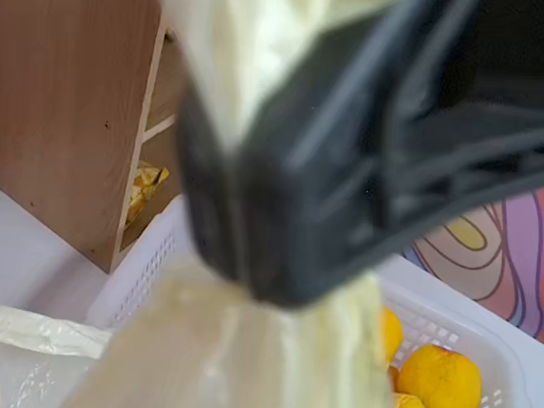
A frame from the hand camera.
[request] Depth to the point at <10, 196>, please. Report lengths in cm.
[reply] 62.0
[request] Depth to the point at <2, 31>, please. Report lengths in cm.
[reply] 51.5
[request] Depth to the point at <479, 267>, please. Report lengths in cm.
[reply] 82.8
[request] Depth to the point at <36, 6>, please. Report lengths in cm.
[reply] 48.4
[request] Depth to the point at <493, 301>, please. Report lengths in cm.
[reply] 84.1
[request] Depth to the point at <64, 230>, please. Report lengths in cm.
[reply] 59.9
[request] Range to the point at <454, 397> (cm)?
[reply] 52.4
